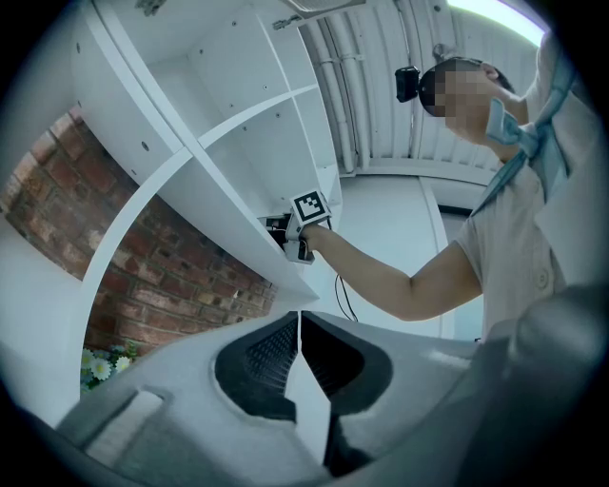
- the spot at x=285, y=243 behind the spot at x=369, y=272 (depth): 6 cm
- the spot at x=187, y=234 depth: 38 cm
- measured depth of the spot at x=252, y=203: 54 cm
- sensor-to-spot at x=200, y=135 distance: 31 cm
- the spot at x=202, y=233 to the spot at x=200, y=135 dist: 31 cm
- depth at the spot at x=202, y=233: 42 cm
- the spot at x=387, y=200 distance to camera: 129 cm
